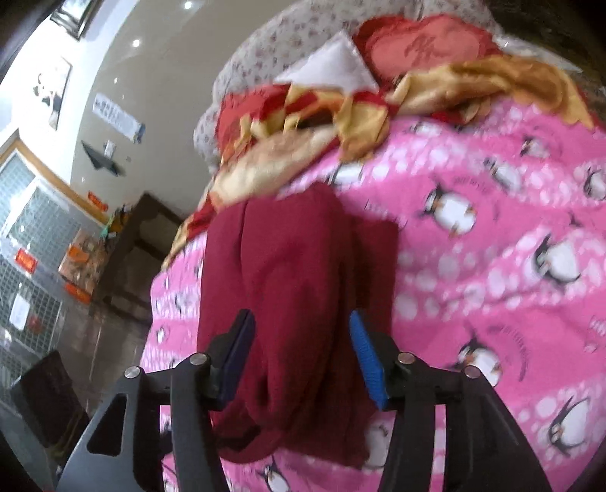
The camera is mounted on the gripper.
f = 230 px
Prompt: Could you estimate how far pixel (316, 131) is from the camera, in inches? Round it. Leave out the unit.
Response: 12

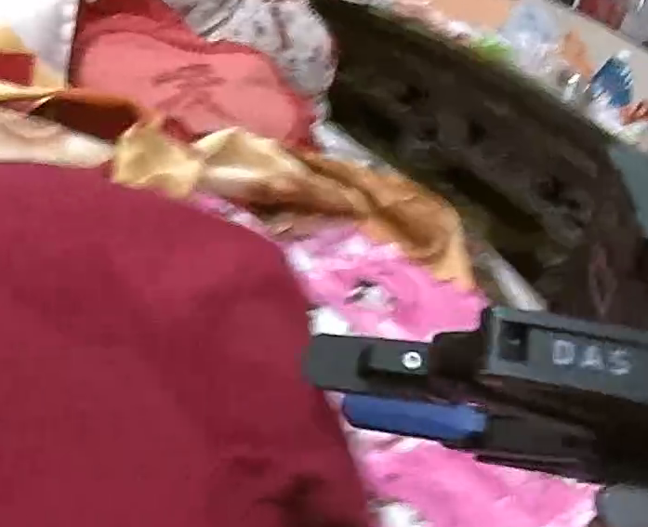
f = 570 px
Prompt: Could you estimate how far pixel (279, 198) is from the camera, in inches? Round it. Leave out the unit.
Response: 22

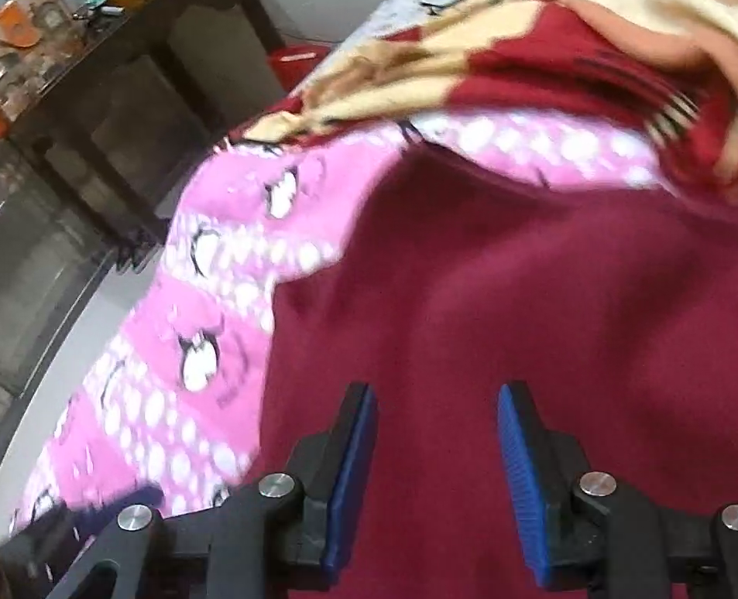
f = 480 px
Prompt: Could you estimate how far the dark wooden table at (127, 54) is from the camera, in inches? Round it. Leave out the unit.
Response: 48

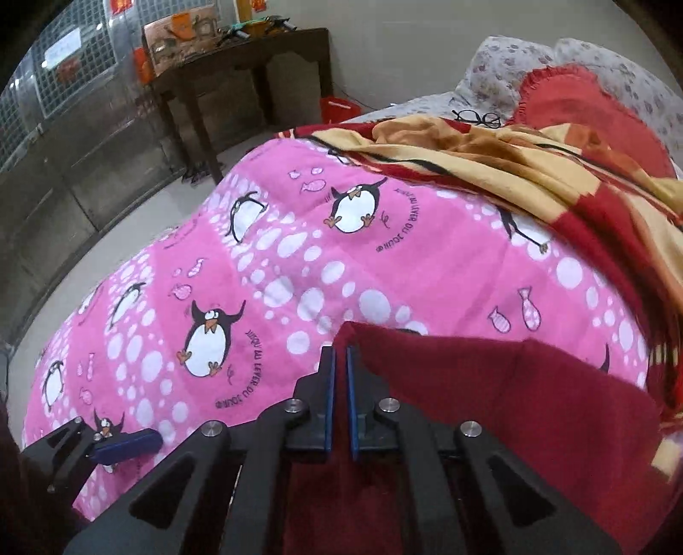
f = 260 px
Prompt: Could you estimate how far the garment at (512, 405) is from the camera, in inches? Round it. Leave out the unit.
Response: 3

